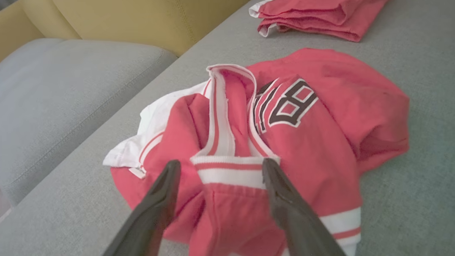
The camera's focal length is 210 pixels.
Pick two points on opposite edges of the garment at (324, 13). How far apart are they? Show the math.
Physical span ≈ 17.6 cm
Endpoints: (250, 13), (377, 13)
Span in the image = 377 − 250 = 127 px
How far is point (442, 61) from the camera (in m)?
0.21
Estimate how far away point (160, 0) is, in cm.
52.6
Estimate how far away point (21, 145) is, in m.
0.48
